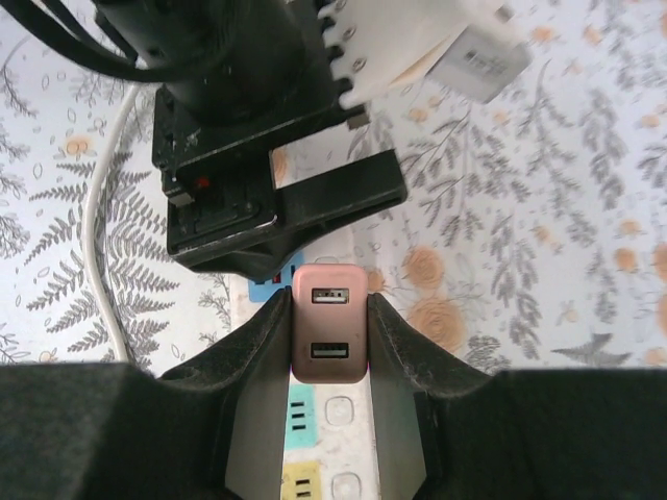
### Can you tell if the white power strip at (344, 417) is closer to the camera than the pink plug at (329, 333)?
no

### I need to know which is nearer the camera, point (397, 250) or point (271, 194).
point (271, 194)

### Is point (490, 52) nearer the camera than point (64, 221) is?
yes

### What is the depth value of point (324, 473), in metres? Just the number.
0.23

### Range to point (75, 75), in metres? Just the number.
0.29

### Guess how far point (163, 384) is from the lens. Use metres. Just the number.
0.04

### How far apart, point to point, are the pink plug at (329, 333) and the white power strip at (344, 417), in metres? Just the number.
0.12

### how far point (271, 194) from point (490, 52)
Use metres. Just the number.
0.10

